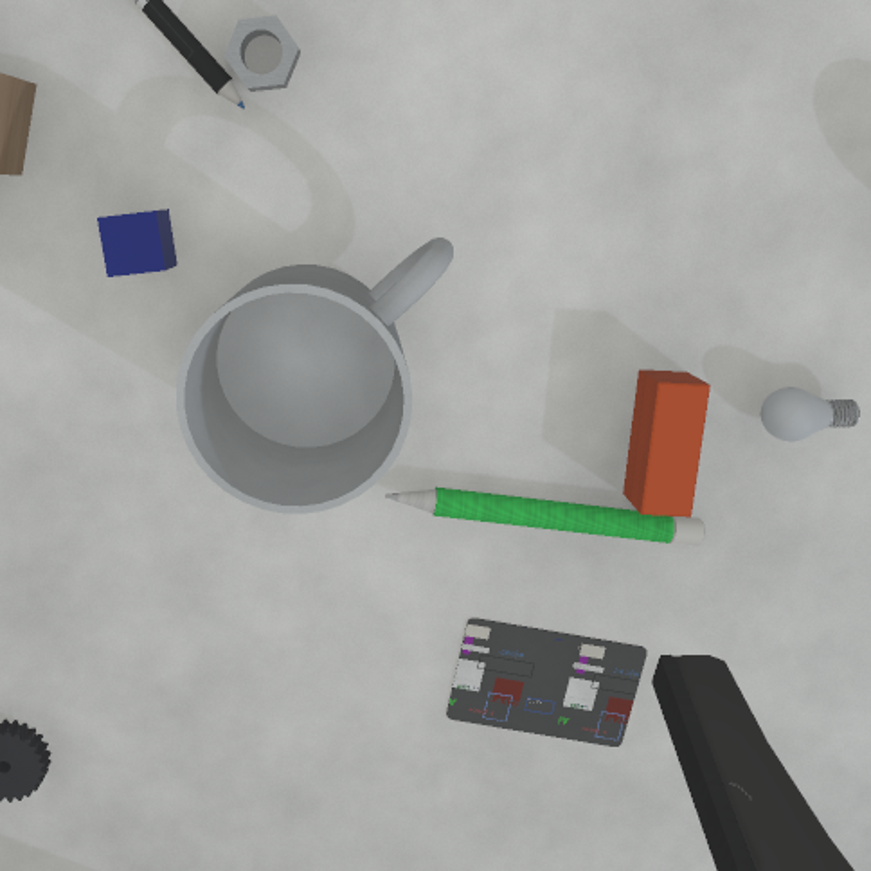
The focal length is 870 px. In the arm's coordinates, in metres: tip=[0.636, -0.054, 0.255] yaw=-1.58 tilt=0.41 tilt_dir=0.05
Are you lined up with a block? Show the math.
Block: at (137, 243)
Going straight down, the gripper lands at: (327, 332)
Offset right in the image ≈ -0.074 m
Offset up in the image ≈ 0.040 m
Image right, in the arm's axes = (cos(yaw), sin(yaw)) = (cos(-1.58), sin(-1.58)) = (-0.009, -1.000)
Image up, in the arm's axes = (-sin(yaw), cos(yaw)) = (1.000, -0.009)
Move = offset right × image right + offset up × image up = -0.074 × (-0.009, -1.000) + 0.040 × (1.000, -0.009) = (0.041, 0.074) m
Target = tip + move = (0.636, -0.054) + (0.041, 0.074) = (0.677, 0.020) m
Length of the move = √(0.041² + 0.074²) = 0.085 m
Lined up (within 0.02 m)? 0.085 ≥ 0.02, so no
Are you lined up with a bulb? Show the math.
Bulb: at (805, 414)
Going straight down, the gripper lands at: (327, 332)
Offset right in the image ≈ 0.197 m
Offset up in the image ≈ -0.035 m
Image right, in the arm's axes = (cos(yaw), sin(yaw)) = (cos(-1.58), sin(-1.58)) = (-0.009, -1.000)
Image up, in the arm's axes = (-sin(yaw), cos(yaw)) = (1.000, -0.009)
Move = offset right × image right + offset up × image up = 0.197 × (-0.009, -1.000) + (-0.035) × (1.000, -0.009) = (-0.037, -0.197) m
Target = tip + move = (0.636, -0.054) + (-0.037, -0.197) = (0.599, -0.251) m
Length of the move = √((-0.037)² + (-0.197)²) = 0.200 m
Lined up (within 0.02 m)? 0.200 ≥ 0.02, so no
